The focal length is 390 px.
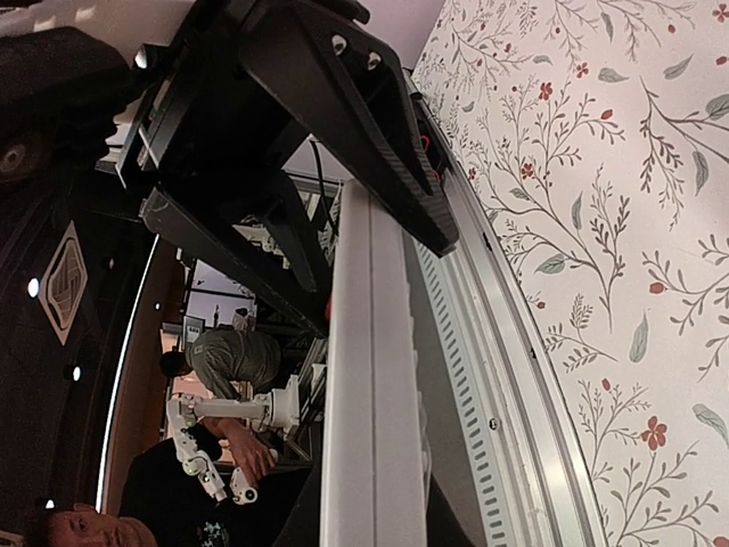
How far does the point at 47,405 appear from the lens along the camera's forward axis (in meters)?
2.817

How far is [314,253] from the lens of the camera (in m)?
0.146

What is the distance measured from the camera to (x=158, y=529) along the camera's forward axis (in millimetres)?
686

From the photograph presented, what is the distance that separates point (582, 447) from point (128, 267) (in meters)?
5.681

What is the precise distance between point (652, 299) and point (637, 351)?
33 millimetres

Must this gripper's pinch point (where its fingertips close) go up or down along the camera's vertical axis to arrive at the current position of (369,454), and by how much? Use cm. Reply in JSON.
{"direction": "up", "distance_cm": 2.4}

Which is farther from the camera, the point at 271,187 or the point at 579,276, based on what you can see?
the point at 579,276

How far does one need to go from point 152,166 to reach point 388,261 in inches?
4.01

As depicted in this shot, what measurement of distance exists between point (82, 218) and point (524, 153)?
4.547m

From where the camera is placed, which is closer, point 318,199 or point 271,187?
point 271,187

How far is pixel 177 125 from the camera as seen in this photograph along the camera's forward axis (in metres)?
0.103

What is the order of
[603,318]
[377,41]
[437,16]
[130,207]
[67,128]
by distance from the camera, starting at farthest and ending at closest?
[130,207]
[437,16]
[603,318]
[377,41]
[67,128]

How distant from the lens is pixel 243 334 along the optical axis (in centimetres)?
273.6

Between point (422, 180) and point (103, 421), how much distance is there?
5.116 meters

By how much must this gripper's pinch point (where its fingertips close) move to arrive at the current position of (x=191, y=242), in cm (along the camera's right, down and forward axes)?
(-5.9, -6.2, 2.7)

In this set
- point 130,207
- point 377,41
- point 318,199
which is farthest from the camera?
point 318,199

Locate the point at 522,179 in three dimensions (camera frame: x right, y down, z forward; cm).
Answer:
(14.0, -8.3, 32.6)

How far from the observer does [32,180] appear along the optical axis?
2.51 inches

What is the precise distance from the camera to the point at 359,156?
0.306 ft

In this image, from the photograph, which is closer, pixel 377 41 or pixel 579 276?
pixel 377 41

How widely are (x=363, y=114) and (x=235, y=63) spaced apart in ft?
0.133

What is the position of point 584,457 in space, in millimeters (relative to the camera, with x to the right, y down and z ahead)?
(147, 125, 213)

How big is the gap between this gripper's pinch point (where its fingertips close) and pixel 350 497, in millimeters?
45

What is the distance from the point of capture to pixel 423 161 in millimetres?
116

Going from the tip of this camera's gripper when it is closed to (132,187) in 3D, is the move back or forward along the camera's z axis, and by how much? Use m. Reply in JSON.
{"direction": "forward", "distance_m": 0.035}

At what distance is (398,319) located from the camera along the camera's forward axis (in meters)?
0.077

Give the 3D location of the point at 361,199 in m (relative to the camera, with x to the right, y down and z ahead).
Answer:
(-0.001, -0.019, 0.103)
